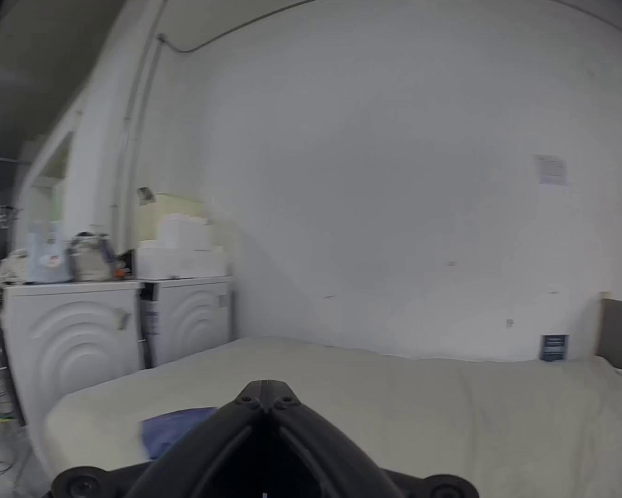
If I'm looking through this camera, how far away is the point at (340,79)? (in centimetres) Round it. Its depth is about 149 cm.
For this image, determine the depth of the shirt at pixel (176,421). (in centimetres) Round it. I'd say 49 cm.
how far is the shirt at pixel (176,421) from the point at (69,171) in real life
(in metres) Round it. About 2.50 m apart.
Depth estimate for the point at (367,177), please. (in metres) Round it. Its depth is about 1.40 m.
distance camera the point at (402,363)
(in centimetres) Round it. The camera is 105 cm from the point at (402,363).
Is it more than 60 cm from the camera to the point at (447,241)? Yes.
